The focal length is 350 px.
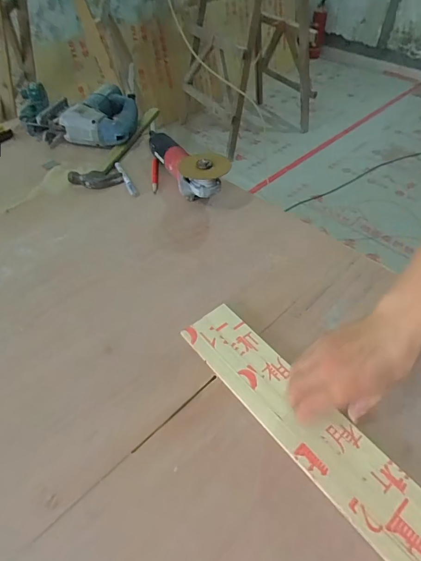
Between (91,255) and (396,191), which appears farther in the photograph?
(396,191)

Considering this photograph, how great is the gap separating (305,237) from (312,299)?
0.15 meters

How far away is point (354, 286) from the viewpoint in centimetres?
57.0

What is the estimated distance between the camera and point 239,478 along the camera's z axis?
0.40 metres

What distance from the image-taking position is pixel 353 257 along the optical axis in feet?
2.01

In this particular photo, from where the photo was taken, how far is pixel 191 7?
5.921 feet

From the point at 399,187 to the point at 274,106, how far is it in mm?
1005

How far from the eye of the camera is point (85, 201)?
0.70 meters

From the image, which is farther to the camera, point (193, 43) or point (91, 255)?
point (193, 43)

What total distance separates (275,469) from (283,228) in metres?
0.41

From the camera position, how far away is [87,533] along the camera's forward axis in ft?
1.18

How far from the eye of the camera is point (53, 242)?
0.63 m

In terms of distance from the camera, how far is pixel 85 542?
356 millimetres

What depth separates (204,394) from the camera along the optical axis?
452 millimetres

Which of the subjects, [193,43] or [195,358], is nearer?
[195,358]

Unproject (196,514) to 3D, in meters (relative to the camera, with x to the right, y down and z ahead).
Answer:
(-0.015, 0.249, 0.374)

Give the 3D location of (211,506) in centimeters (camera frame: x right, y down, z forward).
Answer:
(0.1, 24.4, 38.0)

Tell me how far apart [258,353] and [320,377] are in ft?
0.42

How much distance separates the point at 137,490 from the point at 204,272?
0.33 m

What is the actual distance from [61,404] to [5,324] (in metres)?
0.17

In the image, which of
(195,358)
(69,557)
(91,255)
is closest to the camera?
(69,557)

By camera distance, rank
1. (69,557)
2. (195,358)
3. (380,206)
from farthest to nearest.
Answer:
(380,206) > (195,358) > (69,557)

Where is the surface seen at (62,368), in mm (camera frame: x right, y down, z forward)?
(-201, 119, 476)
